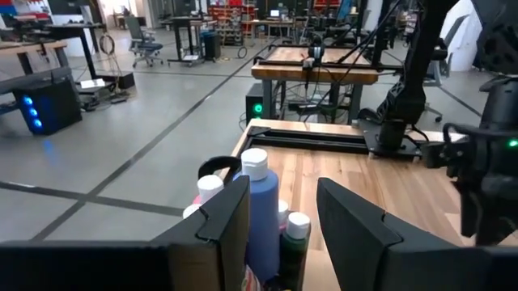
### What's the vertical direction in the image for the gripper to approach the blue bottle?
down

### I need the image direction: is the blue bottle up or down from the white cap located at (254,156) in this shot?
down

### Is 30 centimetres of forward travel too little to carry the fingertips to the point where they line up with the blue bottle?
no

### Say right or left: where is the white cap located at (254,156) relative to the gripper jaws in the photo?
left

